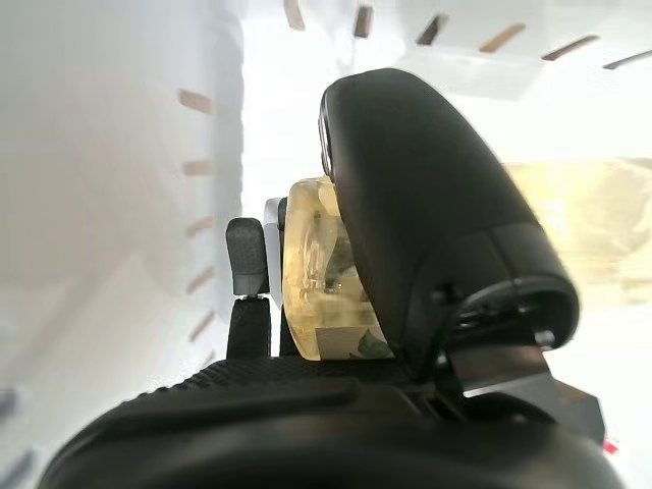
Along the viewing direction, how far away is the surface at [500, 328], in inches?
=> 2.1 inches
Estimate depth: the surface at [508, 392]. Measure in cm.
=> 4.9 centimeters
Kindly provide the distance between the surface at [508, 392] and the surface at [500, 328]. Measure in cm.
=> 1.0 centimeters
